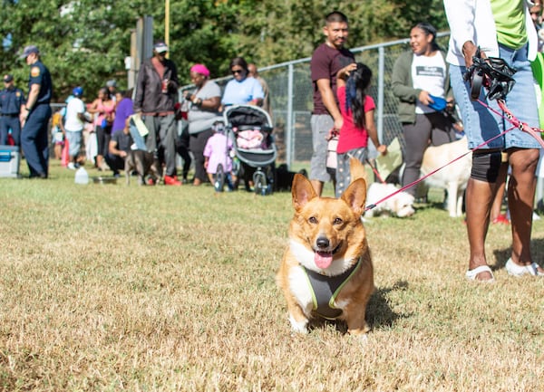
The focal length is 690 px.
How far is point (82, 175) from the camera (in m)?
12.56
